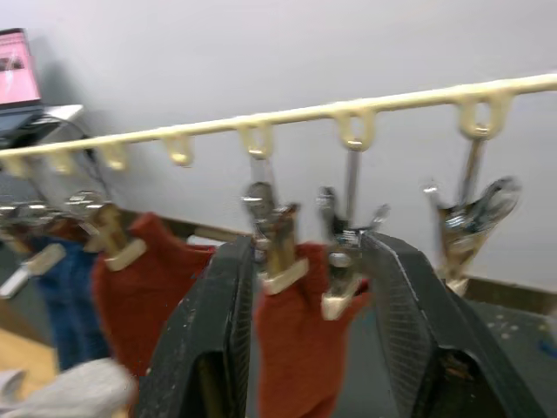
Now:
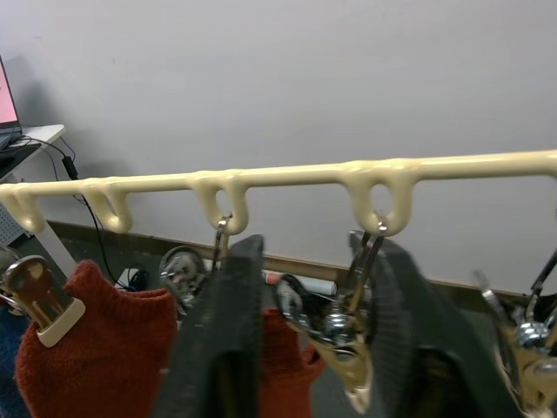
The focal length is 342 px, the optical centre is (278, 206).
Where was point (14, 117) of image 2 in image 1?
[36, 96]
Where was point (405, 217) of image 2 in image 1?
moved
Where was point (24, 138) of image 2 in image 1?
[46, 116]
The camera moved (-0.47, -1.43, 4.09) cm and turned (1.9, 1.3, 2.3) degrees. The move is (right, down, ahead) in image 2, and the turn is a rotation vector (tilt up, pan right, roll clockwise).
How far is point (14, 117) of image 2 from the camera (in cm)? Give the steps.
In image 1: (36, 96)
Lens distortion: small
Corrected for the turn = (36, 96) rotated by (-1.9, -1.3, -2.3) degrees = (23, 117)
Parallax in x = 23 − 14 = 9 px, too small to triangulate
Depth ≈ 95.5 cm
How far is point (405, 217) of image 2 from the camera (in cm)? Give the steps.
In image 1: it moved, so can't triangulate
Depth ≈ 8.9 cm
